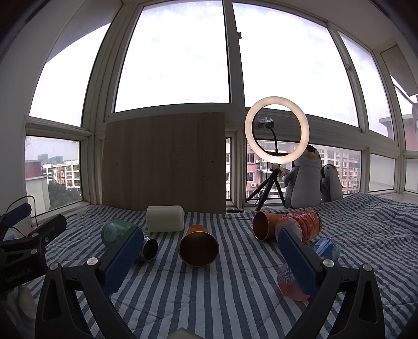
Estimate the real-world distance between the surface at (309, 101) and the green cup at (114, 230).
986 millimetres.
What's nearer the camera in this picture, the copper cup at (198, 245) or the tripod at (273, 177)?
The copper cup.
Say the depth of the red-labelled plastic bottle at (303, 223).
278 millimetres.
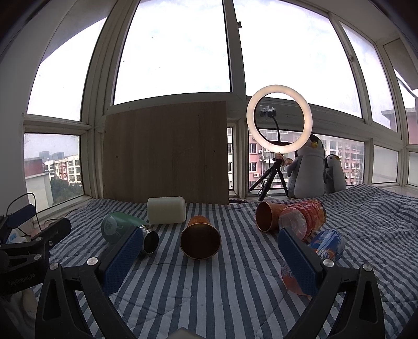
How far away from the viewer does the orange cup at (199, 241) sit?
292 millimetres.
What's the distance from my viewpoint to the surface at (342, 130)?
610 millimetres.
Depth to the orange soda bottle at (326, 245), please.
173 millimetres.
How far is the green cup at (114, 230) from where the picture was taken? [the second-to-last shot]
270 millimetres.
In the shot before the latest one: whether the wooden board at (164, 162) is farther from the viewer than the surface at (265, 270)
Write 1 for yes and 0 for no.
1
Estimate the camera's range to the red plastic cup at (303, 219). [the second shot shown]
267 millimetres.
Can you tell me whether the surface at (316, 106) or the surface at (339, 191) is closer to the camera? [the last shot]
The surface at (339, 191).
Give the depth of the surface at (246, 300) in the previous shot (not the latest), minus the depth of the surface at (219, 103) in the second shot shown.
-405 millimetres.
